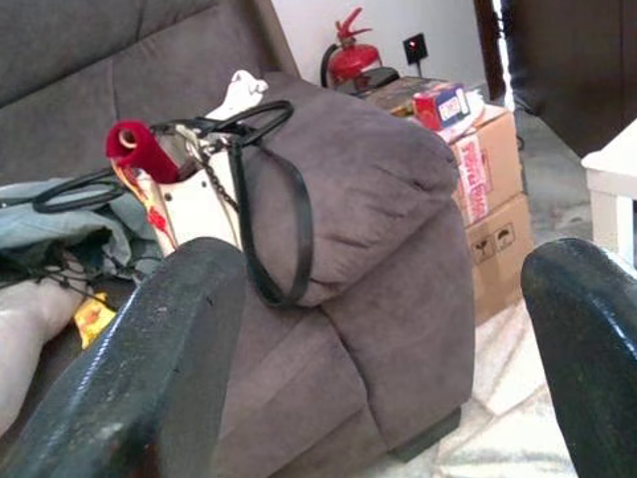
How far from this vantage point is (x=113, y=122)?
1.017 meters

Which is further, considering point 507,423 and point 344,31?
point 344,31

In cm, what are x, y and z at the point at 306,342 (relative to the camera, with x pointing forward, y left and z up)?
(72.1, 1.5, -13.7)

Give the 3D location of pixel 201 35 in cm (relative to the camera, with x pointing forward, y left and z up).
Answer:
(106.2, 22.7, 40.0)

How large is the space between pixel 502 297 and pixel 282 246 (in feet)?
2.111

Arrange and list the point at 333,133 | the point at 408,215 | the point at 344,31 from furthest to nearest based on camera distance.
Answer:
the point at 344,31, the point at 333,133, the point at 408,215

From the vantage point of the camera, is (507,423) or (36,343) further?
(507,423)

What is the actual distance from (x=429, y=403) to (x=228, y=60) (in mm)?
746

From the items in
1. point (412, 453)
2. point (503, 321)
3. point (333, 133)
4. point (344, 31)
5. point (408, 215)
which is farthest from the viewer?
point (344, 31)

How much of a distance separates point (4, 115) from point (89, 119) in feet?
0.500

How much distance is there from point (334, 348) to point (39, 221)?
1.516ft

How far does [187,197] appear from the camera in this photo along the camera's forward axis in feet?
2.498

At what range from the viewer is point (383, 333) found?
773mm

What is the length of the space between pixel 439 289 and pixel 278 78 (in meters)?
0.574

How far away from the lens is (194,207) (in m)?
0.768

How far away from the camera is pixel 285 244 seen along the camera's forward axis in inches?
27.24

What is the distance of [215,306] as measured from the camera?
0.271 feet

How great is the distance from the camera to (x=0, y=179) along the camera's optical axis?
992 millimetres

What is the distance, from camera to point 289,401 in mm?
718

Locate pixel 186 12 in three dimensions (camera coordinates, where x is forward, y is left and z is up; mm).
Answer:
(1061, 258, 443)

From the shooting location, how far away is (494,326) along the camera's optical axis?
1146 millimetres

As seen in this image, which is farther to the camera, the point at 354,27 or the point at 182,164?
the point at 354,27

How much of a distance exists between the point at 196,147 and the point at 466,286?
0.460 metres
